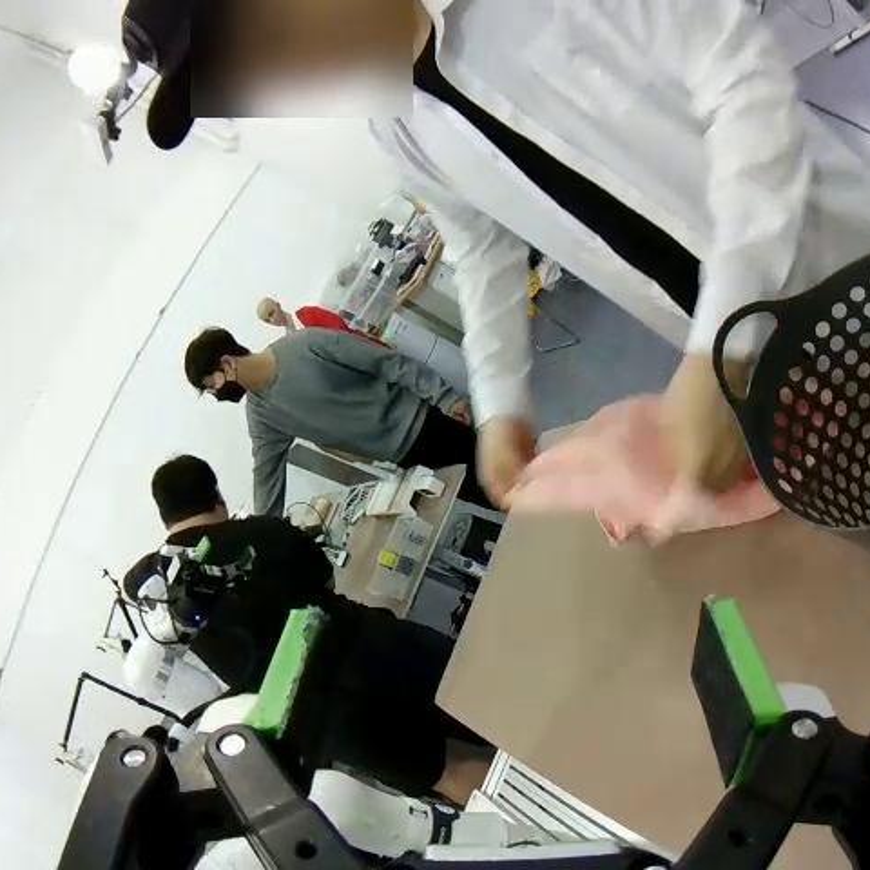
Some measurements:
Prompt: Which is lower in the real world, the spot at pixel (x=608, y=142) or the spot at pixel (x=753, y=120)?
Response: spot at pixel (x=753, y=120)

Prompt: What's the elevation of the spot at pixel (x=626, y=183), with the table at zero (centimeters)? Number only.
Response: 33.5

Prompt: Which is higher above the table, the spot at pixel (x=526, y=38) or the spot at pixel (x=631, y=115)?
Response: spot at pixel (x=526, y=38)

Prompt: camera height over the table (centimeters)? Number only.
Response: 54.2

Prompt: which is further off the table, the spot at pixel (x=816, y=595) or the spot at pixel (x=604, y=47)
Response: spot at pixel (x=604, y=47)

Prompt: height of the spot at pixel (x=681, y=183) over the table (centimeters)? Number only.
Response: 29.5

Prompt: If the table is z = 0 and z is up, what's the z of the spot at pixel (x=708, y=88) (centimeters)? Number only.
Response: 34.5

